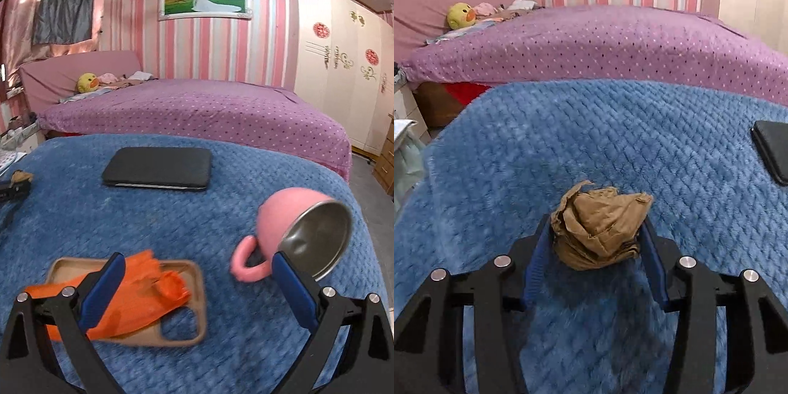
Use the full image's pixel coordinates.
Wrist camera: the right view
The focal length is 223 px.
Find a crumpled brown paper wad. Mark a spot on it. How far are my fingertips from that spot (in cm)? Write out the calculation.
Where the fingertips would meet: pixel (593, 223), depth ≈ 13.1 cm
Crumpled brown paper wad: pixel (600, 226), depth ≈ 9.8 cm
Forward = object depth − fingertip depth = 9.8 − 13.1 = -3.3 cm
Right of the fingertips ≈ 0.3 cm
Down from the fingertips ≈ -0.7 cm
Distance = √(forward² + right² + down²) = √((-3.3)² + 0.3² + (-0.7)²) = 3.4 cm
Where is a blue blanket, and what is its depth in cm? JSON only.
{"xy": [666, 152], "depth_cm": 18.0}
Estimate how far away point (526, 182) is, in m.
0.161
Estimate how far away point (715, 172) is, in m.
0.167
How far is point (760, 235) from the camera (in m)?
0.127
